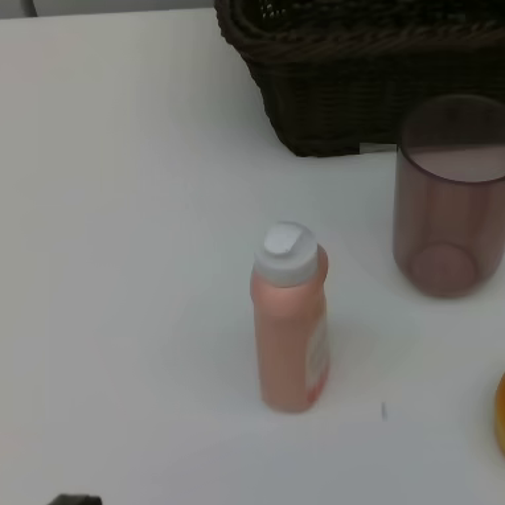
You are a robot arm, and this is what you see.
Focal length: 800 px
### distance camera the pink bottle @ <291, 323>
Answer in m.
0.352 m

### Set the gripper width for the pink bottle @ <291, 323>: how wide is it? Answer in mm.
33 mm

